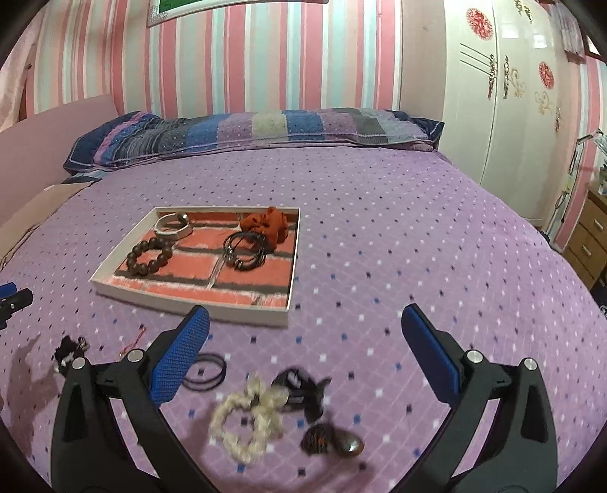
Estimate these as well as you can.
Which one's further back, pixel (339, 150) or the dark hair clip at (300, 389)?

Probably pixel (339, 150).

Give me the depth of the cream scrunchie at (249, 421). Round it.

About 17 cm.

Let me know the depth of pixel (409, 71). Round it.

Pixel (409, 71) sits about 118 cm away.

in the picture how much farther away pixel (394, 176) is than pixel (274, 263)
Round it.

About 34 cm.

